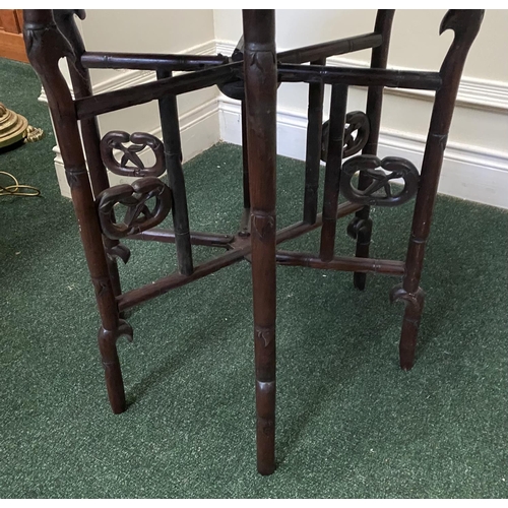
Prompt: Calculate the distance from the horizontal wooden rail seen at (x=214, y=263) to the bamboo-style table leg seen at (x=263, y=209). Round it. Spell it out.
Response: Twenty-seven centimetres.

Prompt: Guess how far the bamboo-style table leg seen at (x=263, y=209) is from the lens. Round it. Spell it out.
Response: Ninety-two centimetres.

Prompt: Where along the depth axis is the scrolled carved ornament seen at (x=379, y=180), counting from the camera? Round it. Spell it out.
Response: One hundred six centimetres.

Prompt: Please determine how far apart the surface at (x=44, y=377) and the surface at (x=449, y=240) are. Round it. Spell it out.
Response: Seventy-three centimetres.

Prompt: From this vantage point, how far off is the surface at (x=264, y=134)? Round it. Spell it out.
Response: Eighty-eight centimetres.

Prompt: The surface at (x=44, y=377) — depth? Round it. Spell it out.
Response: One hundred twenty-one centimetres.

